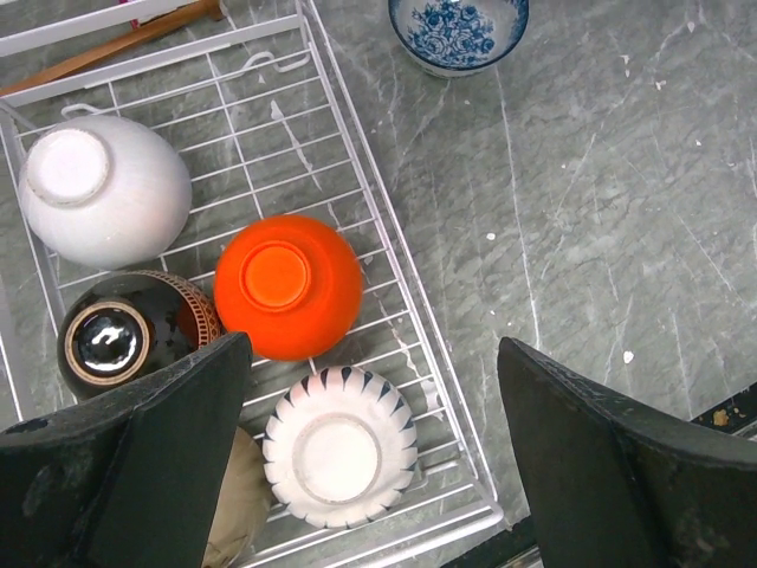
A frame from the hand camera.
**Tell me how wide the blue-patterned white bowl at (340, 449) is.
A: 17 cm
B: 10 cm**
B: 10 cm

**Jaw opening for the orange bowl at (288, 272)?
A: 3 cm
B: 6 cm
C: 19 cm
D: 10 cm**
D: 10 cm

**How far back from the lens is the blue-patterned white bowl at (340, 449)?
A: 60 cm
B: 29 cm
C: 125 cm**
B: 29 cm

**Tell me how far into the scene the plain white bowl at (103, 188) sits, measured from the camera.
A: 9 cm
B: 17 cm
C: 55 cm
D: 30 cm**
D: 30 cm

